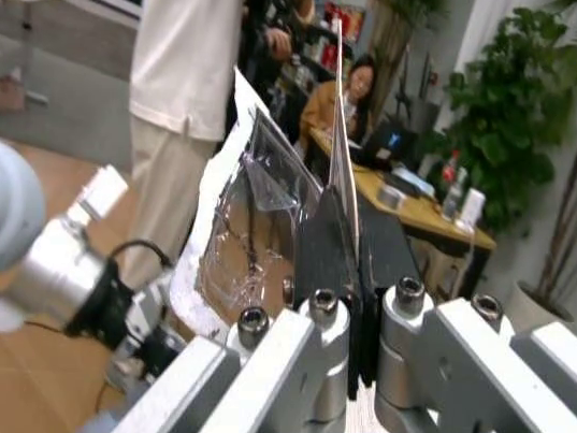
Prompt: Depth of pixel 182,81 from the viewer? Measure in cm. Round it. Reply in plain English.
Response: The range from the camera to pixel 182,81 is 96 cm.

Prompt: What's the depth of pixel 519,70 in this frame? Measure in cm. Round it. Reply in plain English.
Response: From where the picture was taken, pixel 519,70 is about 240 cm away.

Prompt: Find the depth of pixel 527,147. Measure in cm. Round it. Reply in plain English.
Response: The distance between the lens and pixel 527,147 is 233 cm.

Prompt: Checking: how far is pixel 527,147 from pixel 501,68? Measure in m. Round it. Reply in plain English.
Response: Taking depth into account, pixel 527,147 and pixel 501,68 are 0.48 m apart.

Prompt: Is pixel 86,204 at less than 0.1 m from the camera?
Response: No.

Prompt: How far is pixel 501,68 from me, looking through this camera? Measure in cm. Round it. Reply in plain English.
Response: The distance between the lens and pixel 501,68 is 244 cm.

